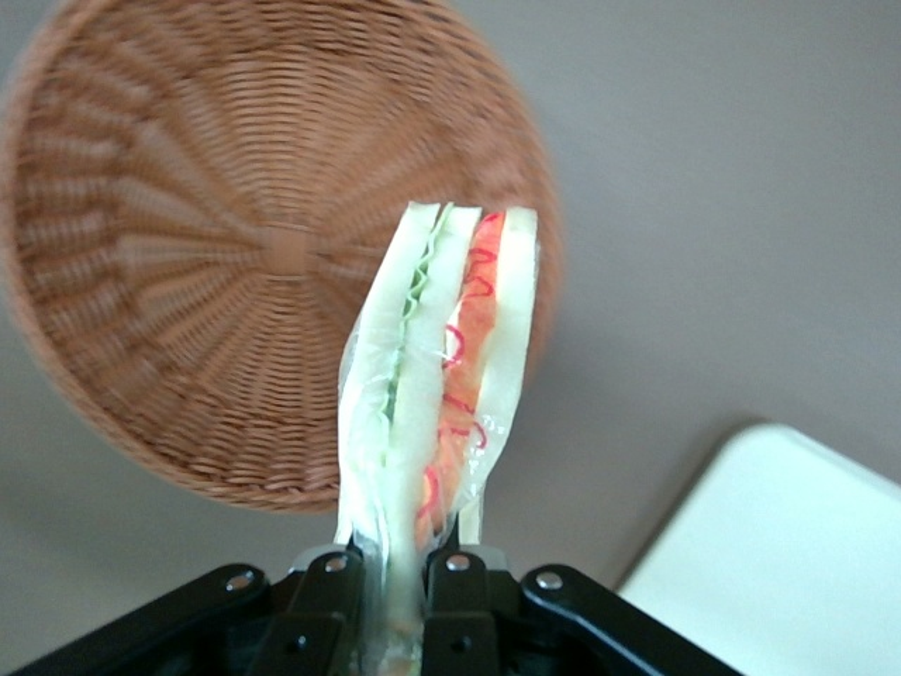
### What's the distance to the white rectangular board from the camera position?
37.2cm

